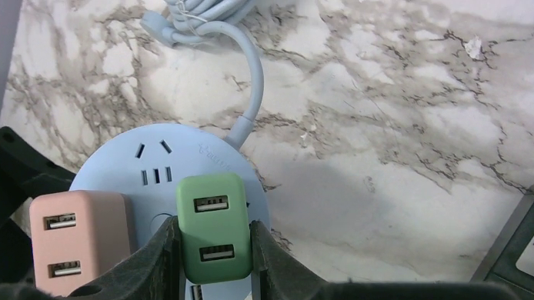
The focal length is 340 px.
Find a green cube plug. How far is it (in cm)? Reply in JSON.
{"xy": [210, 194], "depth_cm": 12.2}
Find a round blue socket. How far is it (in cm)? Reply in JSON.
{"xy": [161, 153], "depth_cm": 16.9}
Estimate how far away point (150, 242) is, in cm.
11.1
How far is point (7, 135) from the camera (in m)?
0.23
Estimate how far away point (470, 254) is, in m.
0.21
